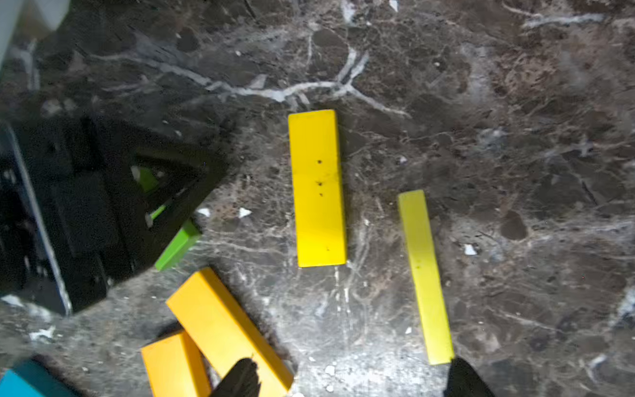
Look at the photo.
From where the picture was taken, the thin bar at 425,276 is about 20 cm away.
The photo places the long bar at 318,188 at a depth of 20 cm.
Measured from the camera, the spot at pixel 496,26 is 19 cm away.
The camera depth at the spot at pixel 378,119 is 21 cm.
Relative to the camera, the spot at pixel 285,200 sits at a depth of 22 cm.
